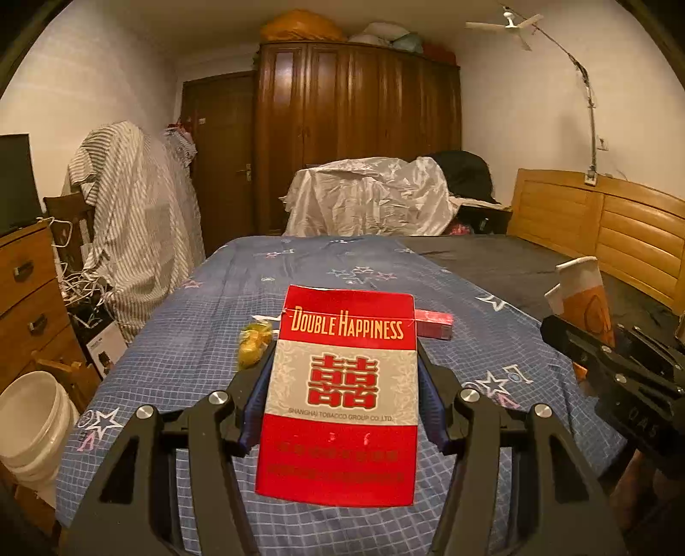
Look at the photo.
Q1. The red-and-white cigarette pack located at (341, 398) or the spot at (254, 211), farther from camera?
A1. the spot at (254, 211)

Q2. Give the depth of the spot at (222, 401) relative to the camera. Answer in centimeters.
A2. about 7.2 centimeters

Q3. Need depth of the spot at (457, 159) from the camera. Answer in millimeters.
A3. about 1839 millimeters

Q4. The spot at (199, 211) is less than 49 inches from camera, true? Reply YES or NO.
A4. NO

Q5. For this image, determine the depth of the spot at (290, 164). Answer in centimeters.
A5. about 196.0 centimeters

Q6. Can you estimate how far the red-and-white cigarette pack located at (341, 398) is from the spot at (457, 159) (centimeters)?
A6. about 225.2 centimeters

